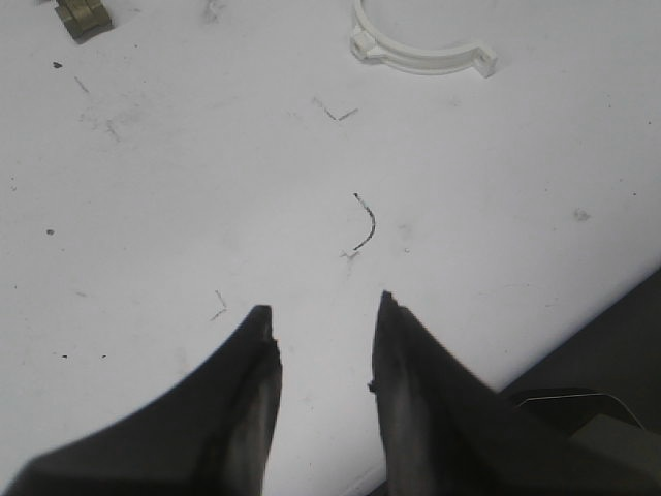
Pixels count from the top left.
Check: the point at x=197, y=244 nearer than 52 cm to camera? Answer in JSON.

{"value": true}

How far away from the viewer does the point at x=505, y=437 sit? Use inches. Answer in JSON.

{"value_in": 2.7}

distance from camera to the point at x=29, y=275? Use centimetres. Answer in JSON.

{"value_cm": 32.8}

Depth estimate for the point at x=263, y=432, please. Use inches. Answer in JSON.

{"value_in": 4.0}

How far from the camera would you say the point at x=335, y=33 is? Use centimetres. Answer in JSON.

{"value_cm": 40.6}

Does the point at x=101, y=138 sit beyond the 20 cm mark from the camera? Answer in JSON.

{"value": true}

